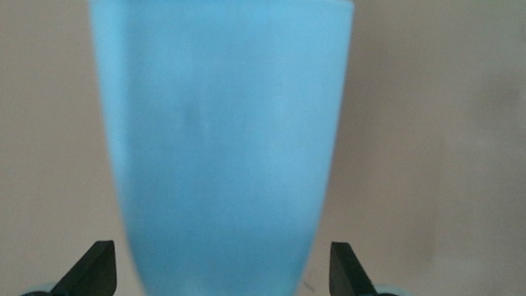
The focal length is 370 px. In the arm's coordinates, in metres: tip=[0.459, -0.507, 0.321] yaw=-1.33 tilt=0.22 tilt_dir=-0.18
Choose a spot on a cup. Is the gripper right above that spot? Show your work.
Cup: at (219, 160)
Going straight down, the gripper lands at: (222, 263)
Offset right in the image ≈ -0.001 m
Offset up in the image ≈ 0.046 m
Image right, in the arm's axes = (cos(yaw), sin(yaw)) = (cos(-1.33), sin(-1.33)) = (0.238, -0.971)
Image up, in the arm's axes = (-sin(yaw), cos(yaw)) = (0.971, 0.238)
Move = offset right * image right + offset up * image up = -0.001 * (0.238, -0.971) + 0.046 * (0.971, 0.238) = (0.044, 0.012) m
Goal = tip + move = (0.459, -0.507) + (0.044, 0.012) = (0.503, -0.495) m
Length of the move = sqrt(0.044^2 + 0.012^2) = 0.046 m
Lined up (within 0.02 m)? 0.046 >= 0.02, so no
